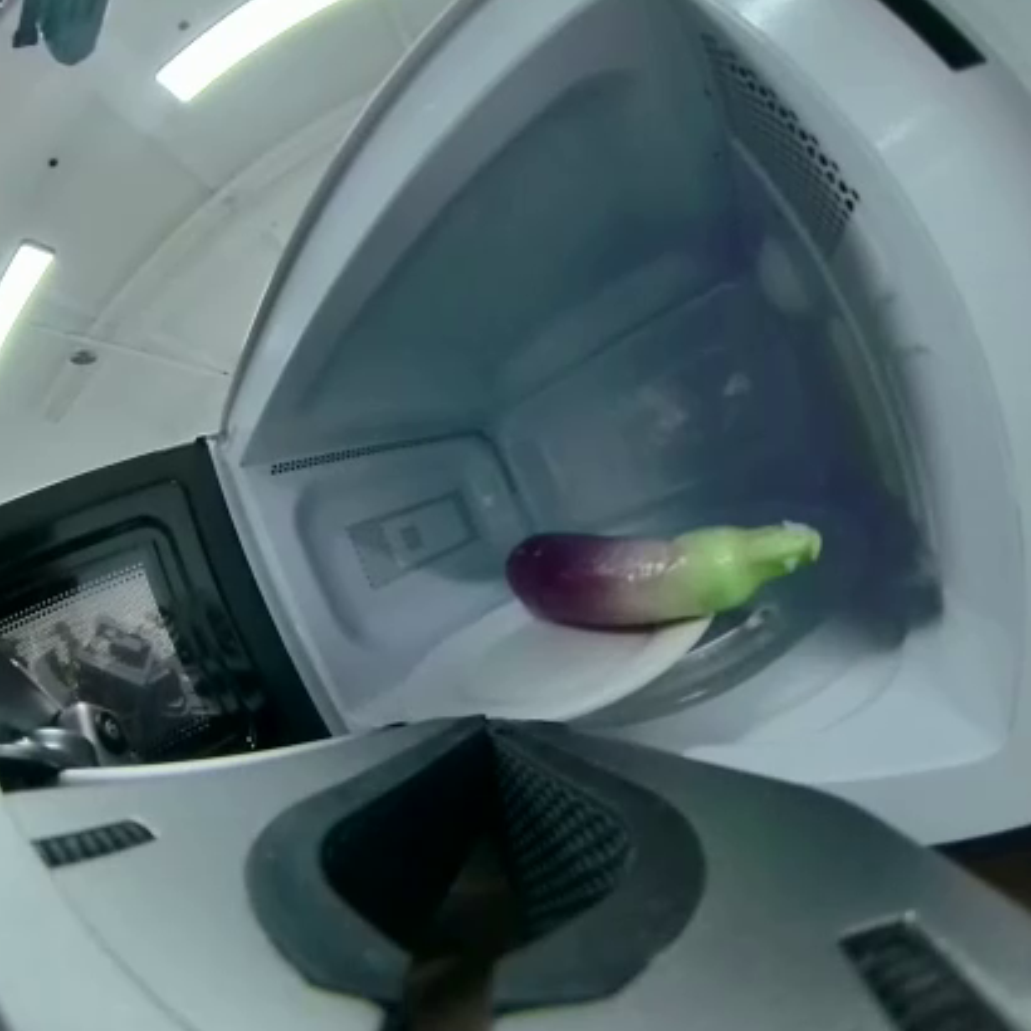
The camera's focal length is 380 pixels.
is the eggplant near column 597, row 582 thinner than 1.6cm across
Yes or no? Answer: No
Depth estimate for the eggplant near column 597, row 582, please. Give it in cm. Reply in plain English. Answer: The eggplant near column 597, row 582 is at a depth of 16.1cm.
